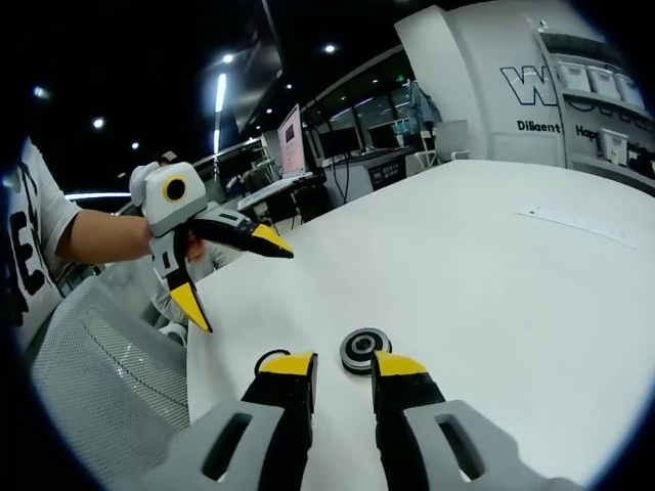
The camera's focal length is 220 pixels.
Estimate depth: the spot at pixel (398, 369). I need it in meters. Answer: 0.082 meters
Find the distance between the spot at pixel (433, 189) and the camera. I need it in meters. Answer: 0.539 meters
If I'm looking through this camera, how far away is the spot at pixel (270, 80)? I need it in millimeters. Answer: 444 millimeters
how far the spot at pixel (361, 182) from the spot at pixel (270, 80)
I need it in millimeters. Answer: 1633 millimeters
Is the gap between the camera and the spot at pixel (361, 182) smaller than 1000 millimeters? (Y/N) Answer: N
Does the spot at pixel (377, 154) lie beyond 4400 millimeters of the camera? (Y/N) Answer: N
